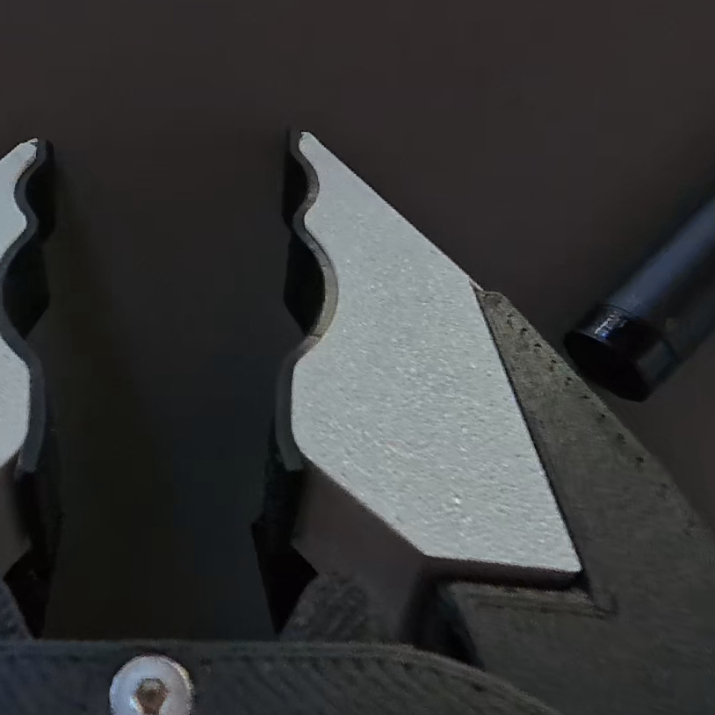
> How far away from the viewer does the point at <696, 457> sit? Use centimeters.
16.1cm
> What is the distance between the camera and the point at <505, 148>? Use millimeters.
159mm
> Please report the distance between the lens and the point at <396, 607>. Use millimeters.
75mm
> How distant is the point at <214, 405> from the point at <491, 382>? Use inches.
2.7in
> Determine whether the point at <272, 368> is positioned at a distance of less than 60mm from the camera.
No
